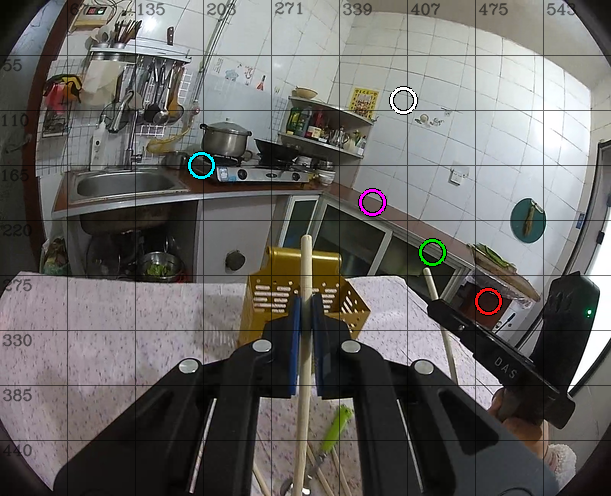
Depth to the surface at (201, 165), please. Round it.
104 centimeters

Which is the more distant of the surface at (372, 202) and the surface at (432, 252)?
the surface at (372, 202)

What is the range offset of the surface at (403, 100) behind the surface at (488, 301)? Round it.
45 centimeters

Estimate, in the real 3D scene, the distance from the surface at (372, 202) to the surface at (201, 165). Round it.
128 centimeters

